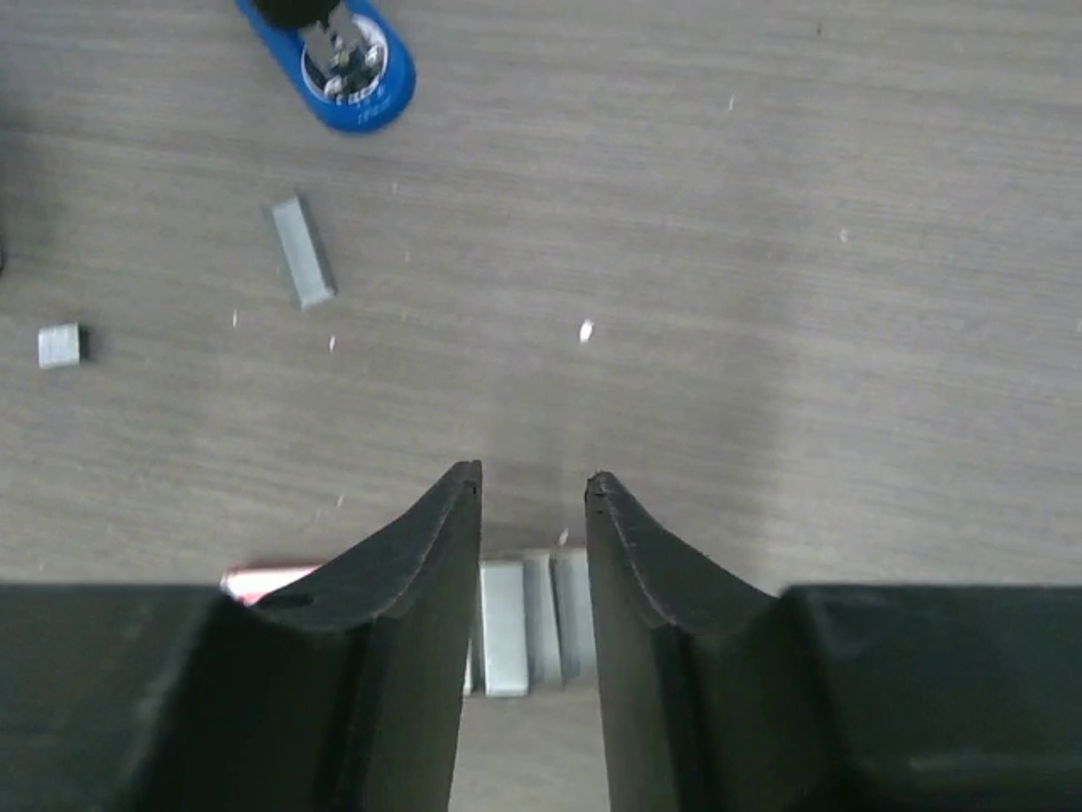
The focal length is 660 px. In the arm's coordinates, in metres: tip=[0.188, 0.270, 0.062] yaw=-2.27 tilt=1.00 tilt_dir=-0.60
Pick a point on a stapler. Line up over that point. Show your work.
Stapler: at (347, 63)
Going straight down, the gripper lands at: (558, 485)
Error right in the image ≈ -0.064 m
Error up in the image ≈ 0.129 m
Image right, in the arm's axes = (cos(yaw), sin(yaw)) = (cos(-2.27), sin(-2.27)) = (-0.644, -0.765)
Image up, in the arm's axes = (-sin(yaw), cos(yaw)) = (0.765, -0.644)
Move = error right × image right + error up × image up = -0.064 × (-0.644, -0.765) + 0.129 × (0.765, -0.644) = (0.140, -0.034) m
New position = tip + move = (0.188, 0.270) + (0.140, -0.034) = (0.328, 0.236) m
Distance to move = √(0.140² + (-0.034)²) = 0.144 m
Already lined up (within 0.02 m)? 0.144 ≥ 0.02, so no
